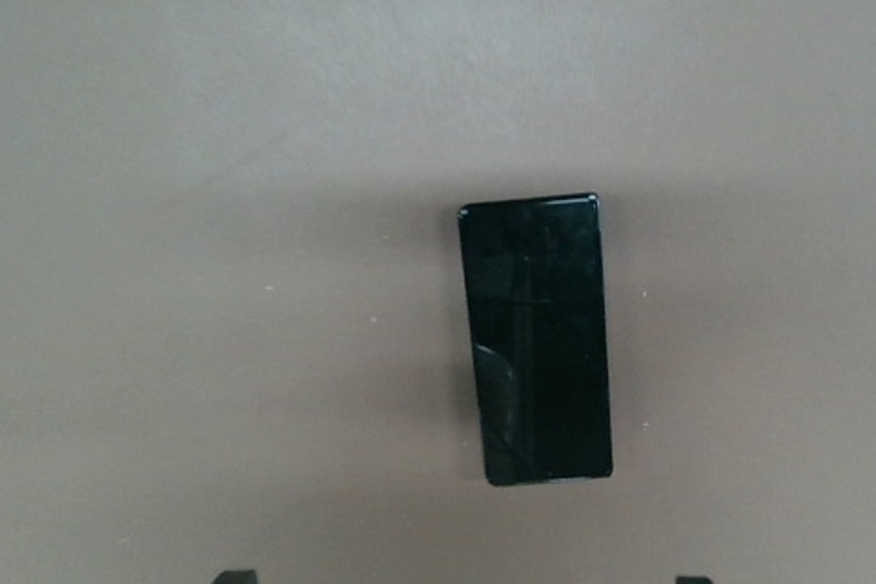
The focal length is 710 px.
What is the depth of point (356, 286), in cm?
36.2
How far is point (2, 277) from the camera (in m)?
0.35
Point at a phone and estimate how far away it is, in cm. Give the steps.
Pixel: (534, 268)
Endpoints: (527, 198), (551, 481)
Apparent size = sqrt((551 - 527)^2 + (481 - 198)^2) = 284 px
True size ≈ 15.5 cm
Distance from the camera = focal length * true size / apparent size = 710 * 15.5 / 284 = 38.8 cm
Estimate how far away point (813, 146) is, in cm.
35.5
